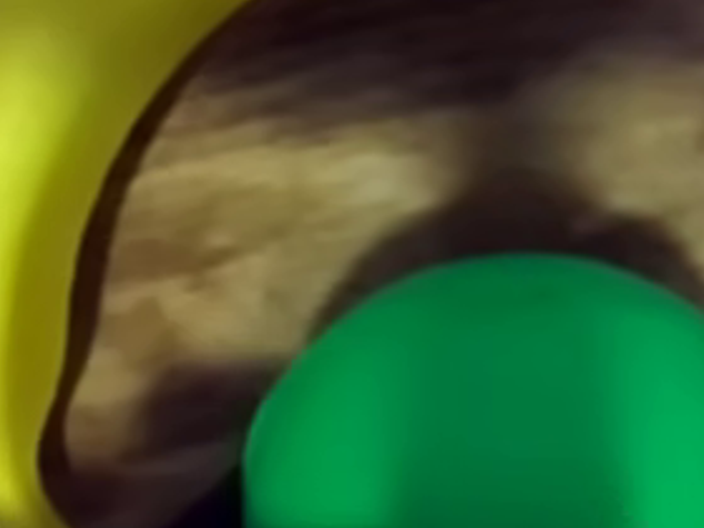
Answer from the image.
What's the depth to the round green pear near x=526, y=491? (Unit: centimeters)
9.1 centimeters
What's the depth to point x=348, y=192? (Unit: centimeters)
14.4 centimeters
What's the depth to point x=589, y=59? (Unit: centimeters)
13.8 centimeters
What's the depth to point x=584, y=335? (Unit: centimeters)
9.6 centimeters
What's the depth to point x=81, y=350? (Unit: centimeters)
15.3 centimeters
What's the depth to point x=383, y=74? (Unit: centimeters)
14.2 centimeters
